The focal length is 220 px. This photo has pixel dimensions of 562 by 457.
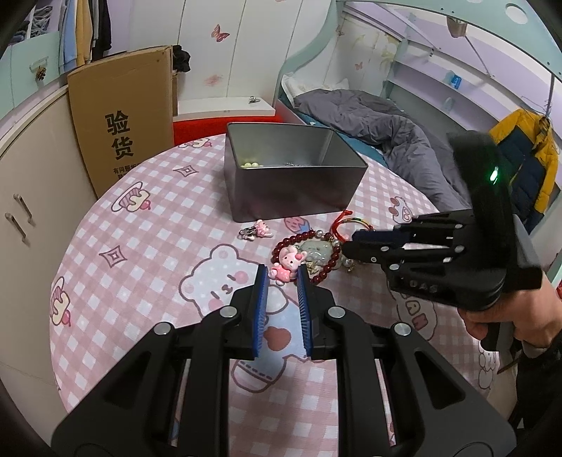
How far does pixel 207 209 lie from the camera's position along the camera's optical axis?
223 mm

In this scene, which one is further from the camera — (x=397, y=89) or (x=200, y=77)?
(x=397, y=89)

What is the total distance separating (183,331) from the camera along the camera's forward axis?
0.07 meters

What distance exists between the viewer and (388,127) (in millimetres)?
1010

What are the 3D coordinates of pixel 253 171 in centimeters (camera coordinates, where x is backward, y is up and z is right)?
(-17.7, 3.9, -2.4)

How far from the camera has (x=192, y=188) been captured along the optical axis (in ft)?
0.79

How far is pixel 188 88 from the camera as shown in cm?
119.7

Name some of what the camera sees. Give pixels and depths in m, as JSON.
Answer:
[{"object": "cardboard box", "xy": [119, 116], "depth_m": 0.597}, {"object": "grey metal tin", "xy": [292, 176], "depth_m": 0.194}, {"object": "grey duvet", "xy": [379, 120], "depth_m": 1.043}, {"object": "small pink charm", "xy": [258, 229], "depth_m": 0.211}, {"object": "pink bunny charm", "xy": [286, 265], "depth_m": 0.194}]

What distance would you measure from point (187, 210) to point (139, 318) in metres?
0.12

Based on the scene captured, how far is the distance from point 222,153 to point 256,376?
0.907 ft

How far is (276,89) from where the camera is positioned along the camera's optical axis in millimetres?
1459

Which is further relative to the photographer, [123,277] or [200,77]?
[200,77]

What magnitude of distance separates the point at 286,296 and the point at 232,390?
9.2cm

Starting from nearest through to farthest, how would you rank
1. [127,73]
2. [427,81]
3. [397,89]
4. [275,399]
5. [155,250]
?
[275,399] → [155,250] → [127,73] → [427,81] → [397,89]

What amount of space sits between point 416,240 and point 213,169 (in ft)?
0.83

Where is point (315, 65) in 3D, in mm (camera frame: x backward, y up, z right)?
(-1388, 1202, 264)

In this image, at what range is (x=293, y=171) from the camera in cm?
19.1

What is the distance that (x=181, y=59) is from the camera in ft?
2.80
